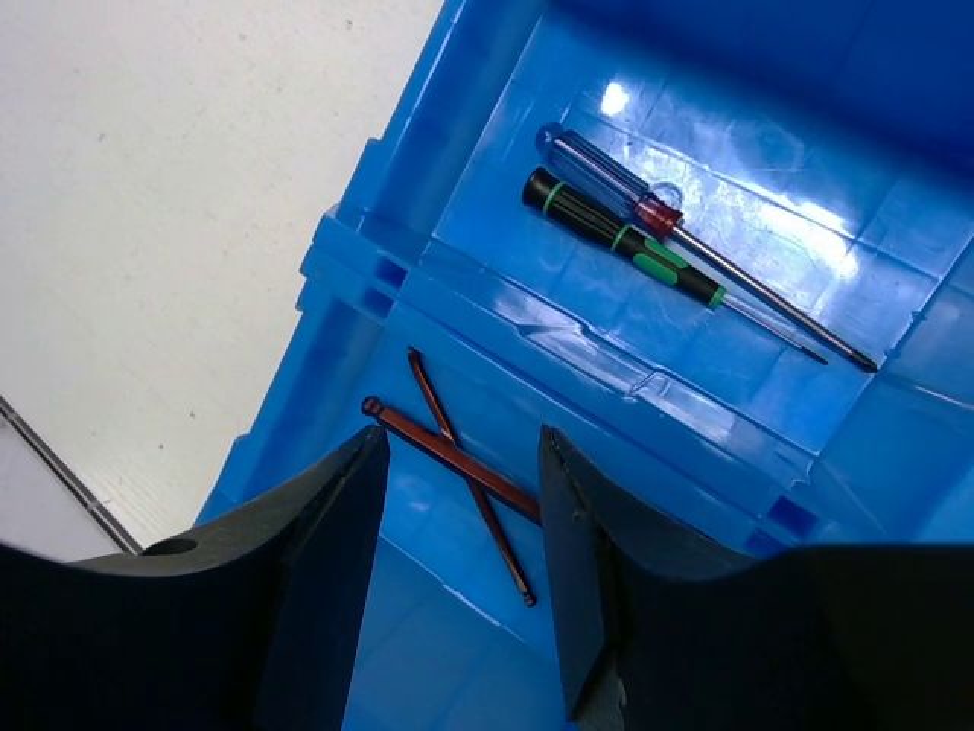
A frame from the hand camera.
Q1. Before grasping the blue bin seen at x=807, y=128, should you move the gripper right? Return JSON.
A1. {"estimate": true}

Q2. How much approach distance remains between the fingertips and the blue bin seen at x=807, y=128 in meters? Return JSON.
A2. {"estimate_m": 0.149}

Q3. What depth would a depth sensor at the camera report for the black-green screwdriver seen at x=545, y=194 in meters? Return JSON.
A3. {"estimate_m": 0.264}

